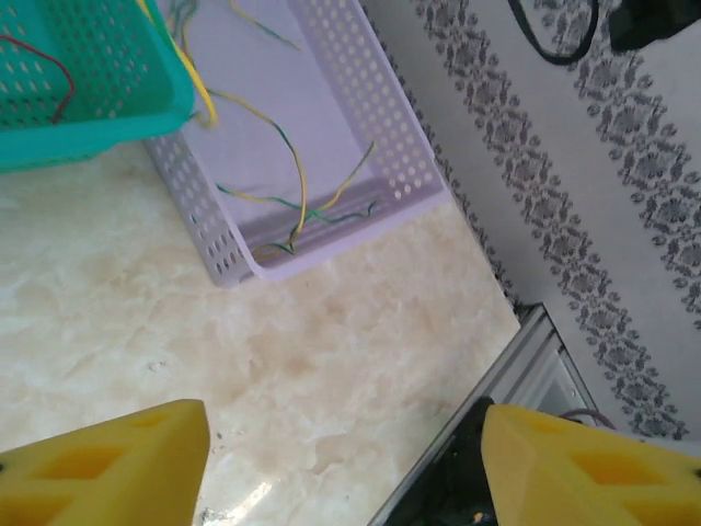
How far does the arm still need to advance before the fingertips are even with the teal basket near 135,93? That'd be 23.6 cm.
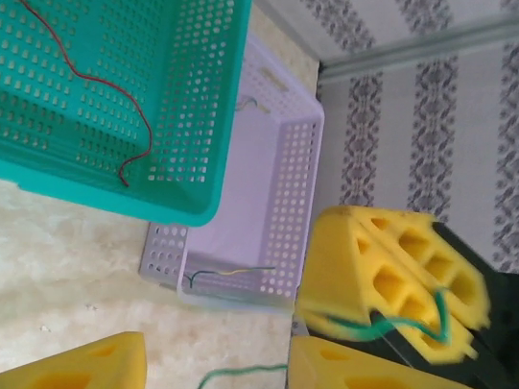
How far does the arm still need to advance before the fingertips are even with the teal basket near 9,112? That'd be 27.7 cm.
